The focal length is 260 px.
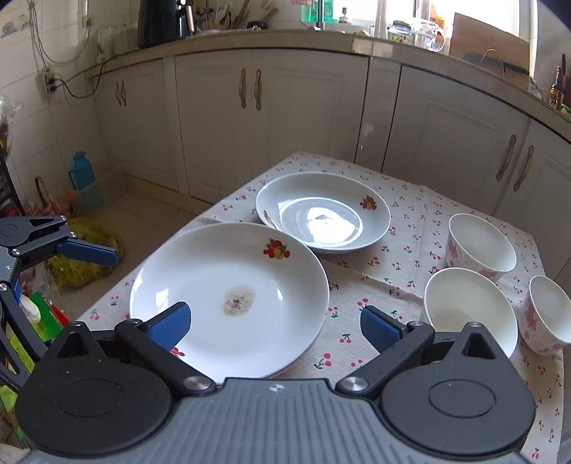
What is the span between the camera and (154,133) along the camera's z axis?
1127mm

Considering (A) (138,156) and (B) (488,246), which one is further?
(A) (138,156)

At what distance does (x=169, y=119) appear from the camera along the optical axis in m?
1.025

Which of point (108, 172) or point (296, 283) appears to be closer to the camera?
point (296, 283)

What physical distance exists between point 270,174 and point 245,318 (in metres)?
0.308

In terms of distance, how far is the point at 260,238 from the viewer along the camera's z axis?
293 mm

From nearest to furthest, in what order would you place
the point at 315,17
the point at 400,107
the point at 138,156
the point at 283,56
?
the point at 400,107, the point at 283,56, the point at 315,17, the point at 138,156

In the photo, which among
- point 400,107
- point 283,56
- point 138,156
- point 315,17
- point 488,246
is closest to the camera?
point 488,246

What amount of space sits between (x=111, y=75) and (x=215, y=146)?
2.786 feet

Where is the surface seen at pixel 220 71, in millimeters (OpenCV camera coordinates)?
(-199, -609, 776)

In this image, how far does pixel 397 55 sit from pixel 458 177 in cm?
37.3

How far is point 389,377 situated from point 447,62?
0.689 metres

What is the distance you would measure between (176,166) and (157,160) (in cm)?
15.0

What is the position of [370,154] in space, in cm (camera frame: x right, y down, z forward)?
(27.8, -26.7, 71.8)

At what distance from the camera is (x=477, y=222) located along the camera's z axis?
0.299 metres

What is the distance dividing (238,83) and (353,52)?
418 millimetres

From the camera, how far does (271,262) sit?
11.29 inches

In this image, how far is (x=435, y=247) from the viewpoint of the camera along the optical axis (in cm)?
33.3

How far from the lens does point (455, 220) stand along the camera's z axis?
0.299 meters

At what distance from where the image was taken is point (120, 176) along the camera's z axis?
1411 mm

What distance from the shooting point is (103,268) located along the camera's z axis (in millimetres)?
949

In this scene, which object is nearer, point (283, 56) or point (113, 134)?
point (283, 56)

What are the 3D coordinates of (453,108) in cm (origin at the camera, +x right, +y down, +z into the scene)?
(45.8, -35.3, 50.8)
